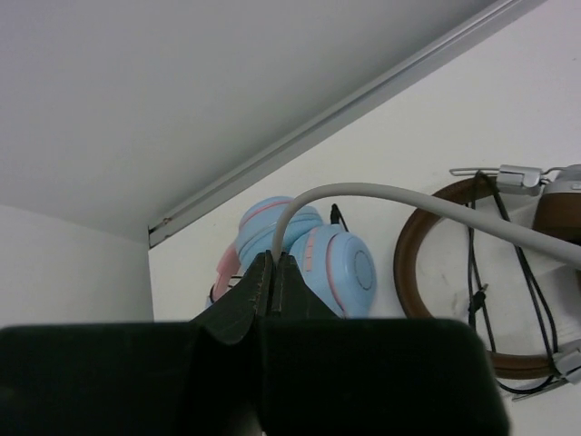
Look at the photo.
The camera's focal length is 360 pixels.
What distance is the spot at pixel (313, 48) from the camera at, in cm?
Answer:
Somewhere near 37.5 cm.
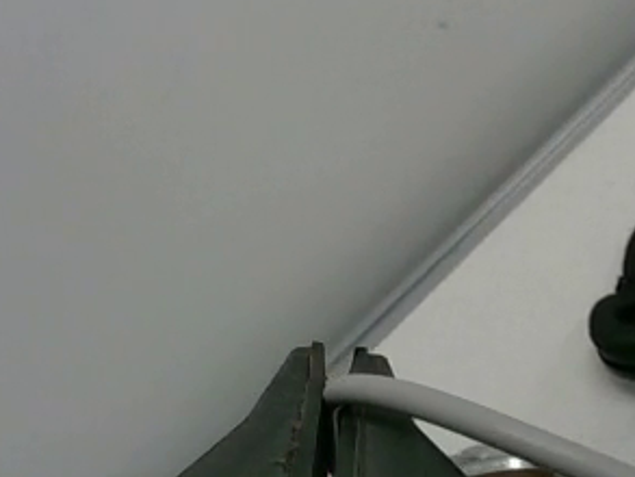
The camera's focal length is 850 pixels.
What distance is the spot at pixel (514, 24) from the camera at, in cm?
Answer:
Somewhere near 68.5 cm.
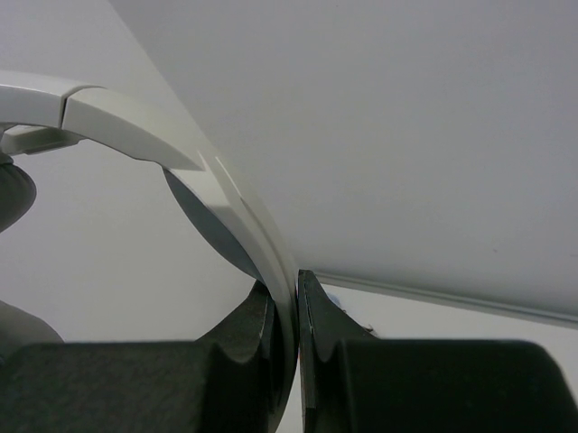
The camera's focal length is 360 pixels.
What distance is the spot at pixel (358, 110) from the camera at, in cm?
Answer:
Somewhere near 72.5 cm.
